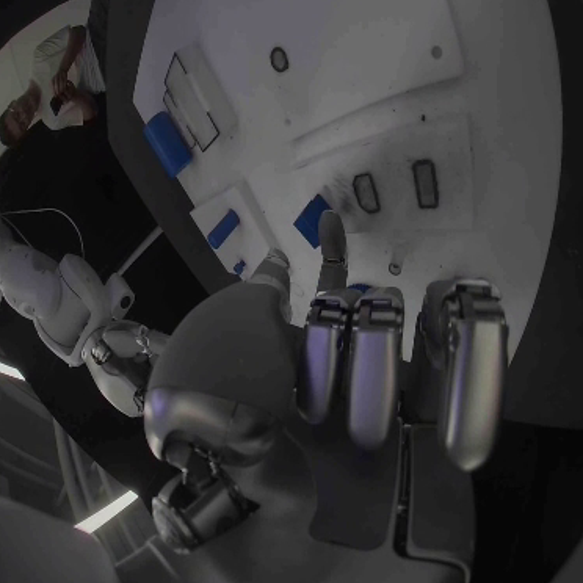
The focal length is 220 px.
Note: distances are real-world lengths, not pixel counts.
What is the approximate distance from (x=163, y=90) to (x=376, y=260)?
25.0cm

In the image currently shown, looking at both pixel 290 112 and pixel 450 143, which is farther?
pixel 290 112

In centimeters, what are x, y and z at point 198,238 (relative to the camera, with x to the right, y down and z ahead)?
(-18.3, -8.0, 38.7)

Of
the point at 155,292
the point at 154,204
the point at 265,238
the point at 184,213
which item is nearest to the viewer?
the point at 265,238

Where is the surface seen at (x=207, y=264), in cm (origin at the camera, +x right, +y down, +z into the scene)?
(-18.5, -4.7, 44.6)

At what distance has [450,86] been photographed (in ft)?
0.199

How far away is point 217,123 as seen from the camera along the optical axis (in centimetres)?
13.3

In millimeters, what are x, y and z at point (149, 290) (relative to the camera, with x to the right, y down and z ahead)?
(-832, 10, 1089)

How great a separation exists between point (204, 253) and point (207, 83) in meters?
0.322

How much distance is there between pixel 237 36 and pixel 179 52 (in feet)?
0.163

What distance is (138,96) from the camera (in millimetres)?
184

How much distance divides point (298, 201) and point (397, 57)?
4.51 inches

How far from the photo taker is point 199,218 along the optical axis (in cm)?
26.5

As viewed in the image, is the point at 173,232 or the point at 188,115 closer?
the point at 188,115

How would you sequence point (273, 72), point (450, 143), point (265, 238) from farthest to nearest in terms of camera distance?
1. point (265, 238)
2. point (273, 72)
3. point (450, 143)

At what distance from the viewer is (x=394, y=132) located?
91mm

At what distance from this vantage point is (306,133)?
0.119 m

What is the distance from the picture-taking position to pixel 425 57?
55mm

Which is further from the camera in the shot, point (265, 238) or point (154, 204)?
point (154, 204)

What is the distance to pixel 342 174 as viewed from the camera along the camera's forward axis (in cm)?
11.9

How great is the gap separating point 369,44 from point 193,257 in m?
0.503

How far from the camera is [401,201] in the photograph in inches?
4.21

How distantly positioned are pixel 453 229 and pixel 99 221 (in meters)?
1.470
